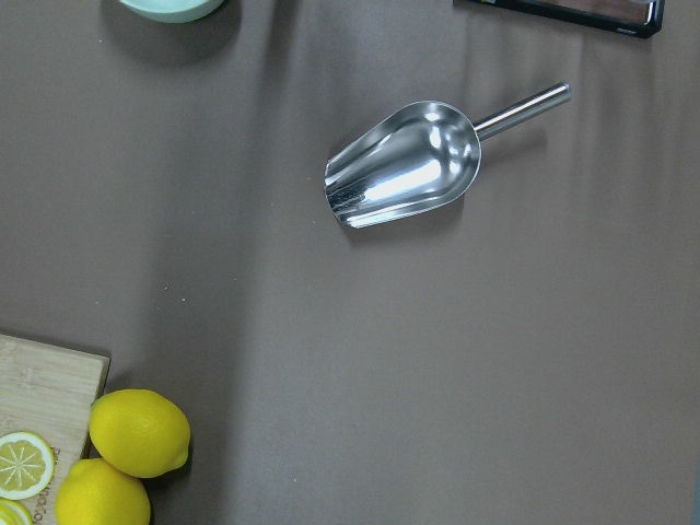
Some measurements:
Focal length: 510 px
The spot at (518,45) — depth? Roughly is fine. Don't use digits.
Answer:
Five hundred seventeen millimetres.
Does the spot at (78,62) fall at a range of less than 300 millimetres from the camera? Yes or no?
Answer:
No.
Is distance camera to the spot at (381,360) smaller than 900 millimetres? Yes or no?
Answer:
Yes.
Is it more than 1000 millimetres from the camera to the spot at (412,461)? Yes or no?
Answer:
No.
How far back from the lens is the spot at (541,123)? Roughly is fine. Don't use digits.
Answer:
Five hundred fourteen millimetres.
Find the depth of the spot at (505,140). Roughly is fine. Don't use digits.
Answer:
Five hundred ten millimetres.
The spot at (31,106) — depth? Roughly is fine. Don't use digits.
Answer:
Four hundred eighty-one millimetres.
